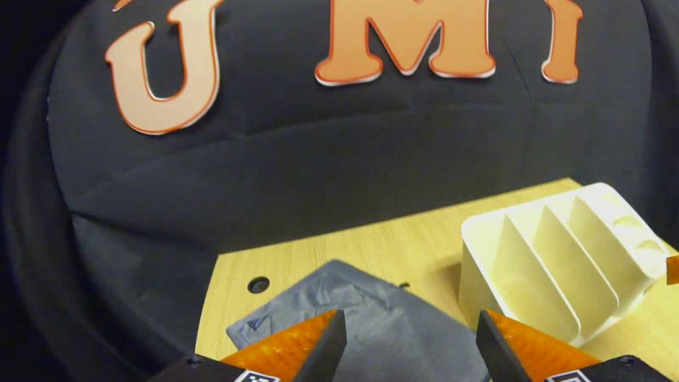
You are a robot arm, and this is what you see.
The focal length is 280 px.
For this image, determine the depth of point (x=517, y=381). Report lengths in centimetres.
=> 5.7 centimetres
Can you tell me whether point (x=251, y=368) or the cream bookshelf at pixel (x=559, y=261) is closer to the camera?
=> Point (x=251, y=368)
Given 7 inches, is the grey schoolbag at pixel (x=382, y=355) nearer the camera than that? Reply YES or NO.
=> NO
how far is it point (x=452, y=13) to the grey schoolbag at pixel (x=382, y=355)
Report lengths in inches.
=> 27.4 inches
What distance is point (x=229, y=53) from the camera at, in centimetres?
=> 40.7 centimetres
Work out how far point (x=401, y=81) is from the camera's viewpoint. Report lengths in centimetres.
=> 48.0 centimetres
